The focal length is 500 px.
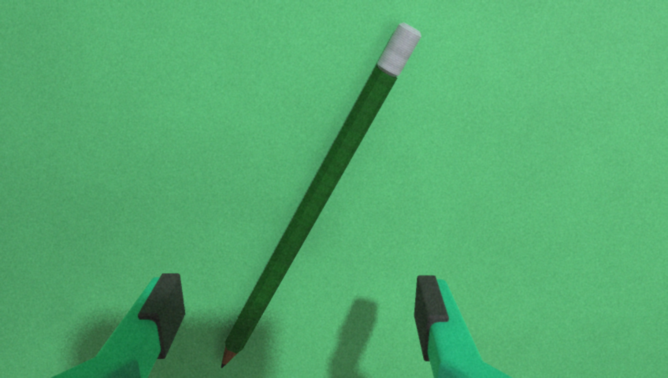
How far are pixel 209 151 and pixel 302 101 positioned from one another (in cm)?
3.5

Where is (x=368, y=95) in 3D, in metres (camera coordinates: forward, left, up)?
(0.146, -0.010, 0.027)

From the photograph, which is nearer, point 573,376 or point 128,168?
point 128,168

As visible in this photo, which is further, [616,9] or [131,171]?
[131,171]

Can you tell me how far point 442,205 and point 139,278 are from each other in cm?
11.2

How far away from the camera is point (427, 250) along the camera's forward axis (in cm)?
17.6

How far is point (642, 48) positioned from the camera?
14.6cm

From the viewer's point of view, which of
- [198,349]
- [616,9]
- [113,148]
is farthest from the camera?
[198,349]

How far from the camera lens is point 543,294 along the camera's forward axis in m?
0.18

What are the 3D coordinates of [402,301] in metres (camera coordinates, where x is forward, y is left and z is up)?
(0.185, -0.025, -0.041)

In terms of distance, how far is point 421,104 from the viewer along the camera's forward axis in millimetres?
154

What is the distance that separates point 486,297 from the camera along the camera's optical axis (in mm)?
183

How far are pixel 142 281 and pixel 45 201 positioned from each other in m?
0.04

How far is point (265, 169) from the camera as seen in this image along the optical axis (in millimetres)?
164

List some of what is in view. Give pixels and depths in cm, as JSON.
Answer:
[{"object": "pencil", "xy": [324, 183], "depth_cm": 15.8}]

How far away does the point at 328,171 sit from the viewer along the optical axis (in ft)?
0.51

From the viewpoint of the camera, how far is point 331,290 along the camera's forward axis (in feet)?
0.60

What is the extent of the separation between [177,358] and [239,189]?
8.0cm
